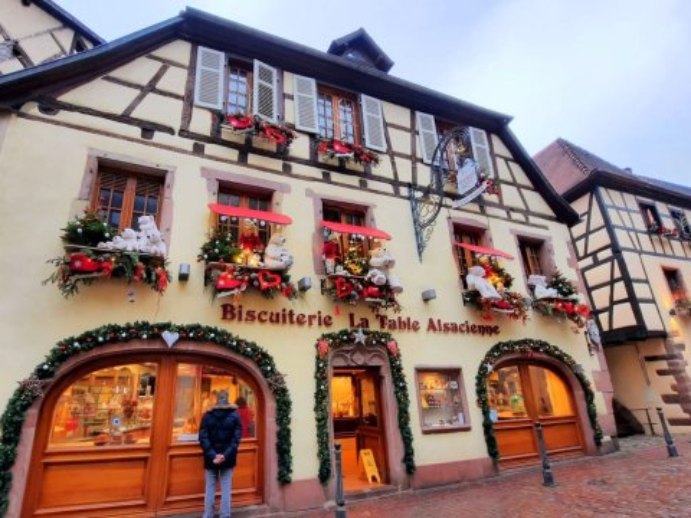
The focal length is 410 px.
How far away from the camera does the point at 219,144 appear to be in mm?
7454

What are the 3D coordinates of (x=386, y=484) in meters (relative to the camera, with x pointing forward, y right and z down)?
(7.08, 0.67, 3.81)

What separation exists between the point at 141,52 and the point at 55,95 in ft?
6.02

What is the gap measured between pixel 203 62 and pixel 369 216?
449 cm

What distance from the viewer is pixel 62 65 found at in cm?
624

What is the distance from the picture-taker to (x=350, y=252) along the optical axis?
784 centimetres

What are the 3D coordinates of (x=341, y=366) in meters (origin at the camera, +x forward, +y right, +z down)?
(7.13, -0.08, 1.85)

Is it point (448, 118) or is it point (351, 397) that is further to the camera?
point (448, 118)

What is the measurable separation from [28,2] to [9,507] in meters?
10.3

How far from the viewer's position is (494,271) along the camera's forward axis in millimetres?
9518

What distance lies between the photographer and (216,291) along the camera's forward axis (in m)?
6.28

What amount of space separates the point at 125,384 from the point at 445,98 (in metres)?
9.78

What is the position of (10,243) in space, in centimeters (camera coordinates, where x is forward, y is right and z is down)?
(530, -463, -21)

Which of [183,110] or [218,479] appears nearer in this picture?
[218,479]

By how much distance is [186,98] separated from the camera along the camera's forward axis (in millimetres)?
7495

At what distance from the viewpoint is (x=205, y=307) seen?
621 cm

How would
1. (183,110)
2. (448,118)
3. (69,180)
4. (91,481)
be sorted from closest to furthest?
(91,481) < (69,180) < (183,110) < (448,118)

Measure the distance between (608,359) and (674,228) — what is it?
5.56 metres

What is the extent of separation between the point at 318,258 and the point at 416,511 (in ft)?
13.7

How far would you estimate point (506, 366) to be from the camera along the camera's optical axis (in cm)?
910

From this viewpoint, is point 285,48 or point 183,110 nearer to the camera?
point 183,110

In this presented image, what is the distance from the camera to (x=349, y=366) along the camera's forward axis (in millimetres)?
7172

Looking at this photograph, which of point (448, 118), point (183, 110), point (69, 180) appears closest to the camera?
point (69, 180)
